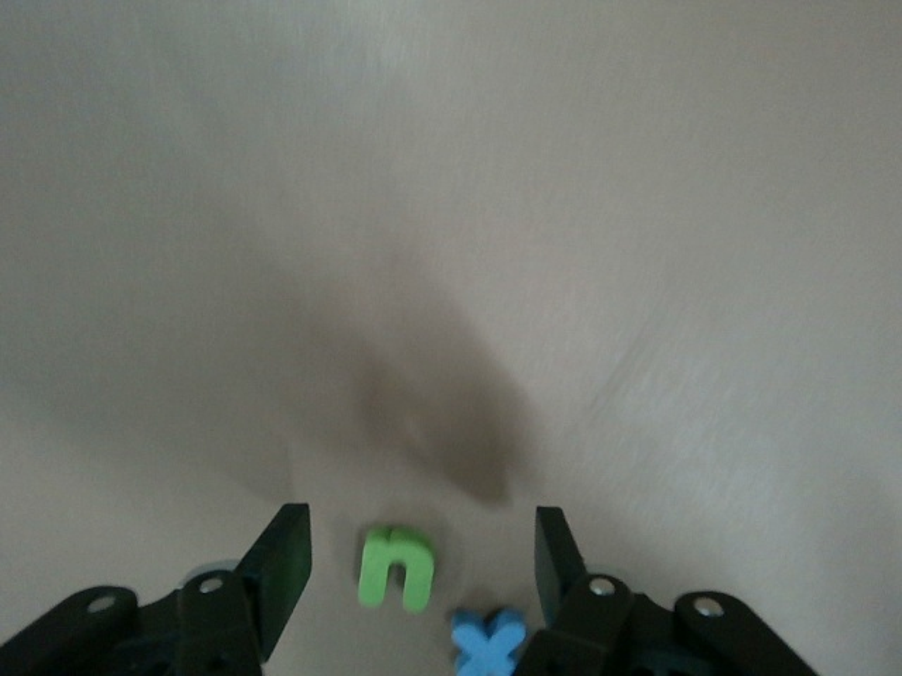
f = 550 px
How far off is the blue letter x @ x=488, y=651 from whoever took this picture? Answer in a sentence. The blue letter x @ x=488, y=651 appears at a camera distance of 17.9 cm.
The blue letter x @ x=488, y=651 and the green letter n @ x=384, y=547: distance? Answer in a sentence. The blue letter x @ x=488, y=651 and the green letter n @ x=384, y=547 sit about 5.1 cm from each other.
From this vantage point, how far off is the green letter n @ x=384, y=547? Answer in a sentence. Seen from the camera, the green letter n @ x=384, y=547 lies at a depth of 17.2 cm.
